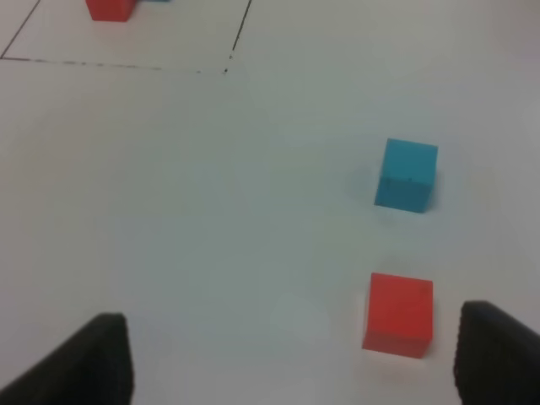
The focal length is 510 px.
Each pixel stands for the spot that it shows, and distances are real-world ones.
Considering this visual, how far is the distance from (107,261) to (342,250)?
7.02 inches

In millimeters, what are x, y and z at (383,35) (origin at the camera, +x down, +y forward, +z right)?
(-178, 549, 118)

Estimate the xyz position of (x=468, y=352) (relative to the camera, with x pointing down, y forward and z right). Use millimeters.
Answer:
(32, 112, 43)

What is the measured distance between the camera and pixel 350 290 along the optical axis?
1.226ft

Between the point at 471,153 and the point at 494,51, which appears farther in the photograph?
the point at 494,51

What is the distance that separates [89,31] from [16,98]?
11.4cm

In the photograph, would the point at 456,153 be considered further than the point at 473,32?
No

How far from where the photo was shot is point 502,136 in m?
0.460

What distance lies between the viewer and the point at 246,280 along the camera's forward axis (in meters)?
0.380

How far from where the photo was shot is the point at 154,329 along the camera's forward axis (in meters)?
0.359

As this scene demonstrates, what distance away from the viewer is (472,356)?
0.363 feet

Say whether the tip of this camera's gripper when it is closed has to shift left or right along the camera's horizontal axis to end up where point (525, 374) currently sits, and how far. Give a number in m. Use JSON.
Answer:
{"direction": "right", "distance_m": 0.042}

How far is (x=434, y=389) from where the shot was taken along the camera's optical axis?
1.094 ft

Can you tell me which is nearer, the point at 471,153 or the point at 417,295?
the point at 417,295

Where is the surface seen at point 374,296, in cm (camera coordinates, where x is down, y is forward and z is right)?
(6.0, 33.2, 6.6)

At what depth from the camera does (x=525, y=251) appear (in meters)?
0.391

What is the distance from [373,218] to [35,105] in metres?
0.332

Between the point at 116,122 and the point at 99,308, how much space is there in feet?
0.611

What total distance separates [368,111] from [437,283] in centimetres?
18.1

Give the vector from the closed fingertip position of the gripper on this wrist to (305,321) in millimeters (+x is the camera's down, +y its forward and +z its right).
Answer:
(53, 240, 21)

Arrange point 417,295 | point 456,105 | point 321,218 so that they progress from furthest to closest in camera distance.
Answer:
point 456,105, point 321,218, point 417,295

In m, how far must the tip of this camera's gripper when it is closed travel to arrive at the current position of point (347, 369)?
0.240

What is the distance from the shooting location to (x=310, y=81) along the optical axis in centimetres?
50.8

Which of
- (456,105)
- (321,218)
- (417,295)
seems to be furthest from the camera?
(456,105)

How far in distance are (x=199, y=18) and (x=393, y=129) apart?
0.836 feet

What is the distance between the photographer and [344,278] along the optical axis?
0.380m

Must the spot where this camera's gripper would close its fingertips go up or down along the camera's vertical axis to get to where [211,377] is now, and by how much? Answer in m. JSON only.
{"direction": "down", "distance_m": 0.084}
